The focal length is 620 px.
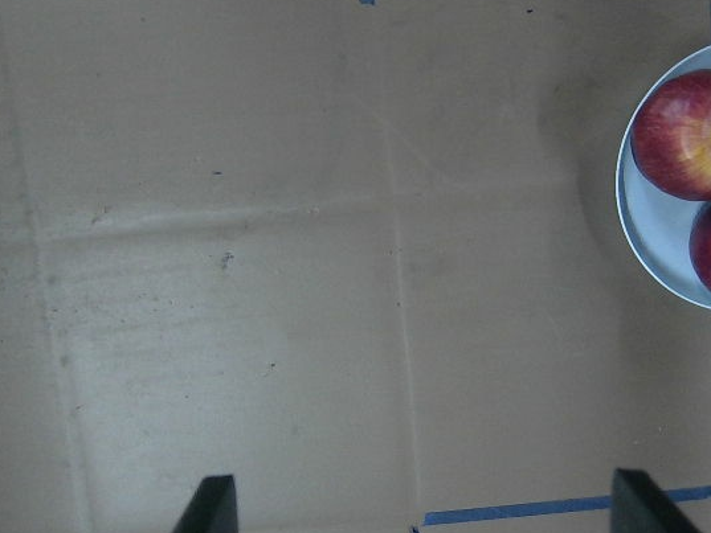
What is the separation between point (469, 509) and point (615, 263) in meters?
0.210

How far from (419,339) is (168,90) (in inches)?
9.60

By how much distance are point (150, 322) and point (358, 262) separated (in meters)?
0.154

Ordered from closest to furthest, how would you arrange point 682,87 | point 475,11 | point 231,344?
point 682,87
point 475,11
point 231,344

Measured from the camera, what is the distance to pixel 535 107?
16.42 inches

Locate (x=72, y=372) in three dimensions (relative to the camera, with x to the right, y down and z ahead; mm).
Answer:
(-203, 76, 446)

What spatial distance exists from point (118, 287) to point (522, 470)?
1.053 feet

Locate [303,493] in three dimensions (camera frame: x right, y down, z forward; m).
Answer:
(-0.038, 0.169, 0.456)

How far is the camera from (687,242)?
416 millimetres

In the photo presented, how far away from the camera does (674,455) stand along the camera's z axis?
1.469 ft

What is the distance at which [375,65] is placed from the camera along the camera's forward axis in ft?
1.364

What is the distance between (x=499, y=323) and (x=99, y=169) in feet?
0.981

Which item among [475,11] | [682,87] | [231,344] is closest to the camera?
[682,87]

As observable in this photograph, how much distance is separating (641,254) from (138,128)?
1.152 feet

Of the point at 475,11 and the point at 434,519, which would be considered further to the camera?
the point at 434,519

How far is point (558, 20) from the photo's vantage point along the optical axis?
1.343 feet

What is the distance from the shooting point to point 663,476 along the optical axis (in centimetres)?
45.0

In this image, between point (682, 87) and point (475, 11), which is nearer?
point (682, 87)

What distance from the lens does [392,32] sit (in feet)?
1.355

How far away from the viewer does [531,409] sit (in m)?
0.445

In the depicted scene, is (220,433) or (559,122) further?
(220,433)

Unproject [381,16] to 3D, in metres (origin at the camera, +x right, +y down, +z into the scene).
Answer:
(0.018, -0.168, 0.412)

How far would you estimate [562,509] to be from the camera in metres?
0.454
